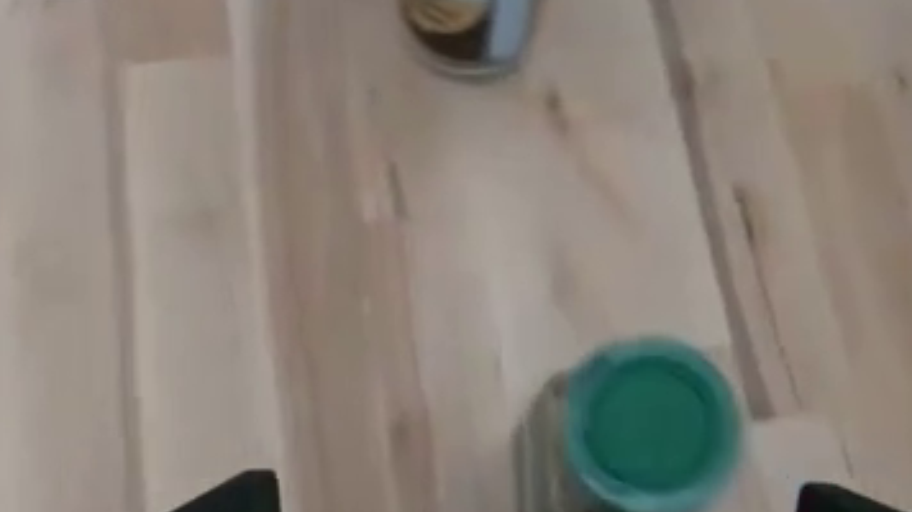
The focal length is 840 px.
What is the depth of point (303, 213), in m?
0.323
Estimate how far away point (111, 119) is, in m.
0.328
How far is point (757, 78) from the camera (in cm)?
35.2
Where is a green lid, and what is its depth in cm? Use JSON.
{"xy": [651, 421], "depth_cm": 20.0}
